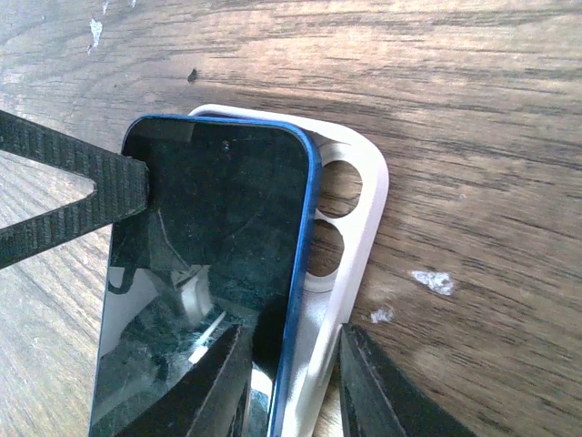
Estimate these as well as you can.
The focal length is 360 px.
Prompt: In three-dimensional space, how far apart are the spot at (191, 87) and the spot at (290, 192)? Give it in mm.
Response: Around 72 mm.

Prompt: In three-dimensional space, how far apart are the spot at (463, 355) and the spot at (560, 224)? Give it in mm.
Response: Around 36 mm.

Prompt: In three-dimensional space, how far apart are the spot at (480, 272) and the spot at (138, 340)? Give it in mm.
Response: Around 106 mm.

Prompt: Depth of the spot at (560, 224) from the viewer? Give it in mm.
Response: Estimated at 73 mm.

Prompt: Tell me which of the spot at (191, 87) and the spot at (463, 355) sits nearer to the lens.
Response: The spot at (463, 355), I think.

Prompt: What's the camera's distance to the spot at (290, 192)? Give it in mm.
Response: It's roughly 96 mm from the lens.

